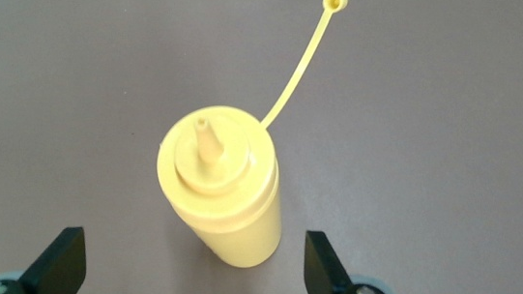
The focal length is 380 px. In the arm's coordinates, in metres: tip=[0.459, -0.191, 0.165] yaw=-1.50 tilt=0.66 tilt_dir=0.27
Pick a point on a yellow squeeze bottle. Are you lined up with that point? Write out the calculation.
Yellow squeeze bottle: pixel (223, 184)
Going straight down, the gripper lands at: (241, 276)
Offset right in the image ≈ 0.012 m, ignoring height (the point only appears left of the landing spot because of the viewpoint)
Offset up in the image ≈ 0.024 m
Image right, in the arm's axes = (cos(yaw), sin(yaw)) = (cos(-1.50), sin(-1.50)) = (0.071, -0.997)
Image up, in the arm's axes = (-sin(yaw), cos(yaw)) = (0.997, 0.071)
Move = offset right * image right + offset up * image up = 0.012 * (0.071, -0.997) + 0.024 * (0.997, 0.071) = (0.025, -0.010) m
New position = tip + move = (0.459, -0.191) + (0.025, -0.010) = (0.484, -0.201) m
Length of the move = sqrt(0.025^2 + (-0.010)^2) = 0.027 m
Lined up (within 0.02 m)? 0.027 >= 0.02, so no
